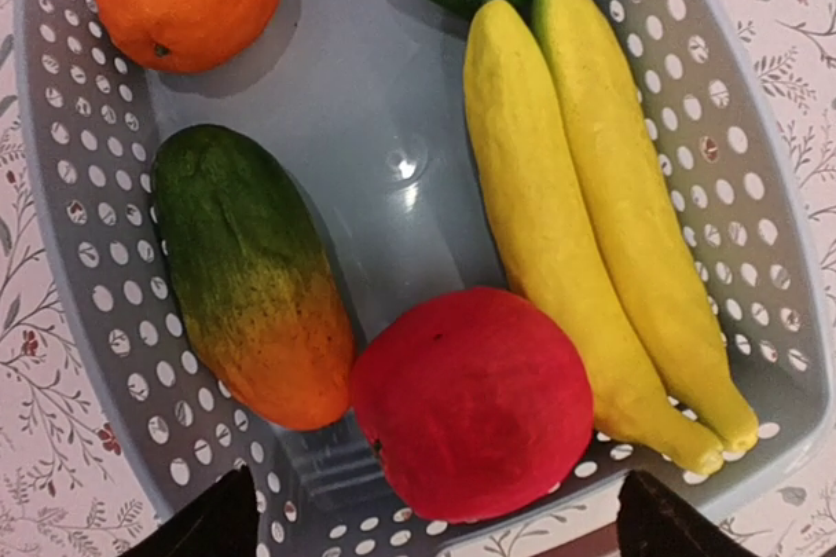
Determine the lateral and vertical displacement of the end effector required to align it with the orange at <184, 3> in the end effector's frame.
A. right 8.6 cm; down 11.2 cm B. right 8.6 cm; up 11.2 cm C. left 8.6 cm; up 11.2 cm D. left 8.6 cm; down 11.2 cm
C
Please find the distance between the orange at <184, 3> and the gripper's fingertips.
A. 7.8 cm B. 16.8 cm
B
